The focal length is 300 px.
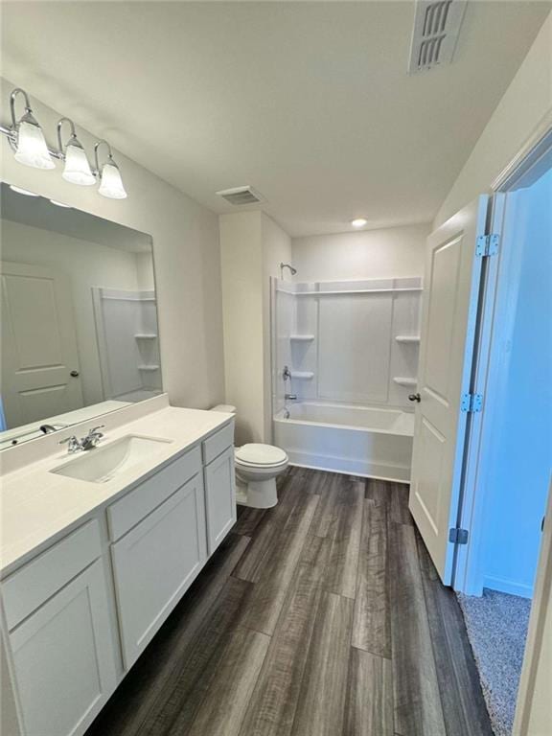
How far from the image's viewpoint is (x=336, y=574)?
1743mm

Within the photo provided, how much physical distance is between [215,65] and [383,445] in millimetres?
2722

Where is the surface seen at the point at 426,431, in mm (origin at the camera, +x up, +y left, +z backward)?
(-418, -990, -1973)

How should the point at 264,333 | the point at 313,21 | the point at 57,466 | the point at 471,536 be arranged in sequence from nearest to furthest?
the point at 313,21 < the point at 57,466 < the point at 471,536 < the point at 264,333

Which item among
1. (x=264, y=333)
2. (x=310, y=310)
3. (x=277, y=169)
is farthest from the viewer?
(x=310, y=310)

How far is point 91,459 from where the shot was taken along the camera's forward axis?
1410 millimetres

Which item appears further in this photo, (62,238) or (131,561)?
(62,238)

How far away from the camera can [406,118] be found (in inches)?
56.2

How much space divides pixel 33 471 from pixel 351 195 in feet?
8.47

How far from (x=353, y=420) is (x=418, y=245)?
197cm

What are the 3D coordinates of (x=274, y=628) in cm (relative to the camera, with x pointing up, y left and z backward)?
(-125, 1, -144)

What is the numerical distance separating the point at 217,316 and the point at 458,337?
6.27ft

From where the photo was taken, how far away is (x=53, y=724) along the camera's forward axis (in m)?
0.88

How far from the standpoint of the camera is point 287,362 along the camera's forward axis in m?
3.50

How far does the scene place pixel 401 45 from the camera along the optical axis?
1056mm

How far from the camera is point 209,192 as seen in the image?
2.20 metres

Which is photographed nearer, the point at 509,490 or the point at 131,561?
the point at 131,561

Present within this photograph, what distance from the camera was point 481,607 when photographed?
154cm

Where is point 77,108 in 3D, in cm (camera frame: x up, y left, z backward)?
(116, 89, -135)

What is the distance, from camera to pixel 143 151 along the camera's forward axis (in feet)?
5.56

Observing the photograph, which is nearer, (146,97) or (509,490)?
(146,97)

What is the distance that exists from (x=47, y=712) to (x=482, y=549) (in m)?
1.86

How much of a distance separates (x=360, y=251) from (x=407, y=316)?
2.90ft
